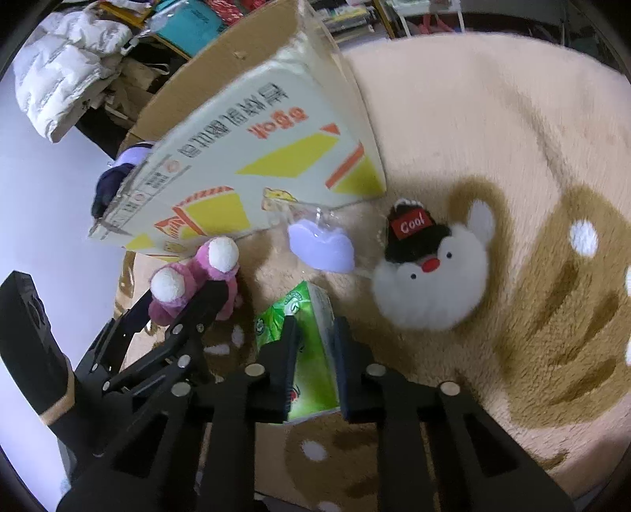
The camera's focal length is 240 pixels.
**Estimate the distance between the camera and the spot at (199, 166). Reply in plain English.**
Estimated at 4.2 inches.

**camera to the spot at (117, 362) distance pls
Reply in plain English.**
I'd estimate 4.9 inches.

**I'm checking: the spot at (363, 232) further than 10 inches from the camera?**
nope

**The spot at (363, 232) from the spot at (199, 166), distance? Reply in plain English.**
4.2 inches

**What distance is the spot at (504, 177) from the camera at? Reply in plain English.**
Roughly 4.4 inches.

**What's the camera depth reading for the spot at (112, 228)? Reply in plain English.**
Estimated at 5.8 inches.

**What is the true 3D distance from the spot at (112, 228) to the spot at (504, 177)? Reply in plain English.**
Somewhere around 11.4 inches.

